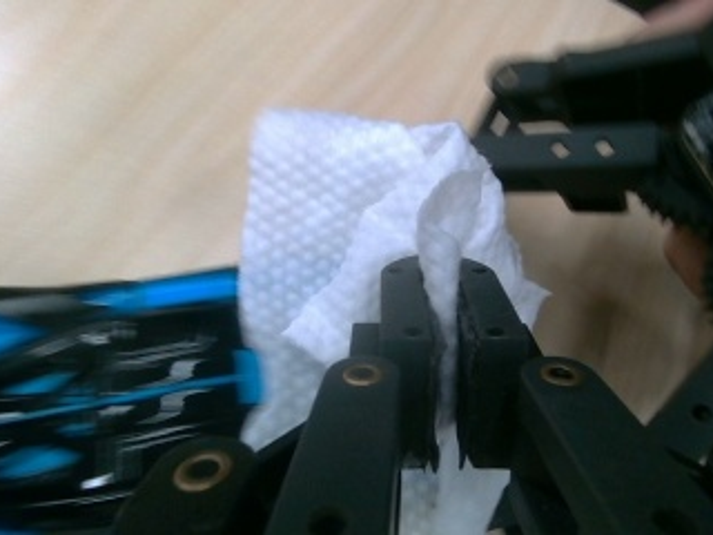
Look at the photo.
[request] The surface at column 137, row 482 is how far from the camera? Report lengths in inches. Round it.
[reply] The surface at column 137, row 482 sits about 4 inches away.
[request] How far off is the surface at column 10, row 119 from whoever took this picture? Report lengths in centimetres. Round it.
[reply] Somewhere near 16 centimetres.
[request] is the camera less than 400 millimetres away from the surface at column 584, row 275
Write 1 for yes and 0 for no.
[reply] 1
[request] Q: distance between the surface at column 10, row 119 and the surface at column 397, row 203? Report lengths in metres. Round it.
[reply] Just about 0.14 metres.
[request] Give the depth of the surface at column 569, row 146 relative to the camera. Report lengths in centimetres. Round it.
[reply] Roughly 11 centimetres.
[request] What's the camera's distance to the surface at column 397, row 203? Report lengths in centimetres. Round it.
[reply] Estimated at 10 centimetres.
